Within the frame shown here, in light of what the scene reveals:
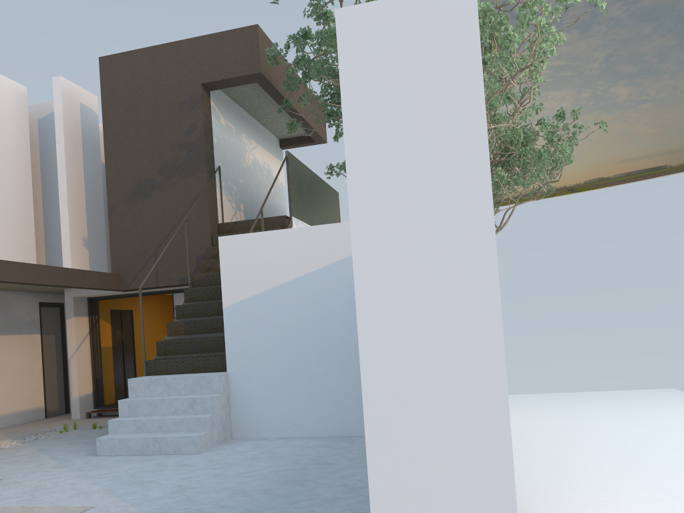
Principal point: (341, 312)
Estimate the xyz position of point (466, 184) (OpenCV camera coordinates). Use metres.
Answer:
(0.41, -0.43, 1.96)

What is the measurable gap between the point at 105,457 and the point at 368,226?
4.92m

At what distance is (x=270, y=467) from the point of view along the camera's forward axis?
4.96 meters

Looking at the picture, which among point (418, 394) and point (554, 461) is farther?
point (554, 461)

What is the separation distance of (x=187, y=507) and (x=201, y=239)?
5662mm

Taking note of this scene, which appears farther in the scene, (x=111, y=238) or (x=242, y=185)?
(x=242, y=185)

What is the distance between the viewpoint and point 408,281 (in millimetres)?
2001

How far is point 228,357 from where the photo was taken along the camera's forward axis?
652cm

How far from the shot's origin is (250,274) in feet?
21.2

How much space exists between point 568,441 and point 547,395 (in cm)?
523

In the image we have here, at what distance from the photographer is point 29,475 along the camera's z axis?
5.32 meters

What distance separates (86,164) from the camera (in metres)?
10.5

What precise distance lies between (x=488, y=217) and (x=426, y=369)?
1.78 ft

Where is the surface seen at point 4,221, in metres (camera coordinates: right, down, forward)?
(-5.51, -1.48, 9.63)

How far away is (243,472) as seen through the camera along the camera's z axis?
4857 millimetres

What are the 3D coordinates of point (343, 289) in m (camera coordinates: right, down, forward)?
(0.02, -0.24, 6.21)

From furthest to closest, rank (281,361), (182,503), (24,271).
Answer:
(24,271) → (281,361) → (182,503)

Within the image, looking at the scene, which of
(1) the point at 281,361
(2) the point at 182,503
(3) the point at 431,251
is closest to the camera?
(3) the point at 431,251

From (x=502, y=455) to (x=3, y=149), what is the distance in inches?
409

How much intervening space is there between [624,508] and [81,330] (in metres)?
8.51

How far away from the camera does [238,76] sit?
8.85 metres

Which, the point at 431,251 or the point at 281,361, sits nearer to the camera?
the point at 431,251

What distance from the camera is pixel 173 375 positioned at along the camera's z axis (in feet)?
22.3
